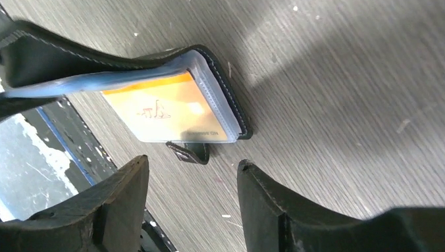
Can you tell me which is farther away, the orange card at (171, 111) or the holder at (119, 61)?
The orange card
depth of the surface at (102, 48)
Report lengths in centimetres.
22.2 cm
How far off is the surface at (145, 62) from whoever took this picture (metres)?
0.130 m
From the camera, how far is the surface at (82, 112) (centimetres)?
27.5 cm
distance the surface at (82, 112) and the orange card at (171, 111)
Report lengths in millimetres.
145 mm
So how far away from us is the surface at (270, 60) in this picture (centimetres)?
16.2 cm
